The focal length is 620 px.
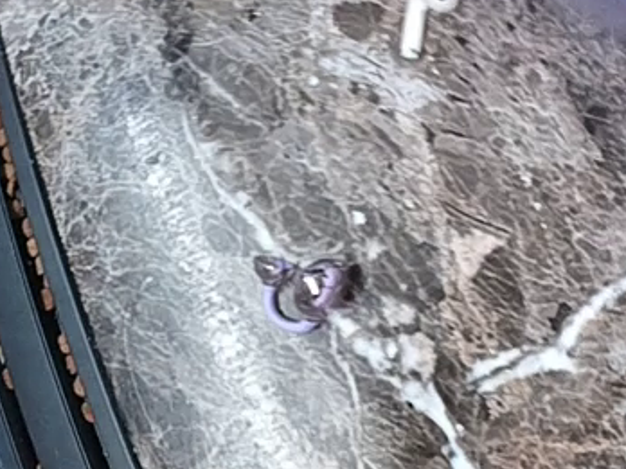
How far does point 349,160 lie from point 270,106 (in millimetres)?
33

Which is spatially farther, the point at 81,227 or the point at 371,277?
the point at 81,227

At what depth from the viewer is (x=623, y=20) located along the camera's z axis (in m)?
0.097

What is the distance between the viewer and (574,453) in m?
0.165

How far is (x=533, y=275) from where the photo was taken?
176mm

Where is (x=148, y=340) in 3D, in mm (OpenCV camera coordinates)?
(-54, 35, 196)

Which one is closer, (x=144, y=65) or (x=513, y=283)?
(x=513, y=283)

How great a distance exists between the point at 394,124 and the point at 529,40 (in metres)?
0.053

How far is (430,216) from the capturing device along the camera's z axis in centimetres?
18.4

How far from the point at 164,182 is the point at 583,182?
0.136 m

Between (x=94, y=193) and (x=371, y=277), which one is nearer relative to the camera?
(x=371, y=277)

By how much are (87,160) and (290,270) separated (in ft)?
0.285

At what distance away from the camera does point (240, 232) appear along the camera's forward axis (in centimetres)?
19.6

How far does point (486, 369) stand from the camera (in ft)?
0.572

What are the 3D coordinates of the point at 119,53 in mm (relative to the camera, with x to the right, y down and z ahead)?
(-71, -68, 215)

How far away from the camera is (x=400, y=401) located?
178 millimetres

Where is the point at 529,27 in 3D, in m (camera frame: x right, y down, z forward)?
(0.072, -0.066, 0.186)

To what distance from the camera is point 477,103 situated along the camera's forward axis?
7.34 inches

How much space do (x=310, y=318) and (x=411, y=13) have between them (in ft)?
0.334

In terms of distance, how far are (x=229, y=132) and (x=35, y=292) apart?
0.093 m

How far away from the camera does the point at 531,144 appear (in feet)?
0.594
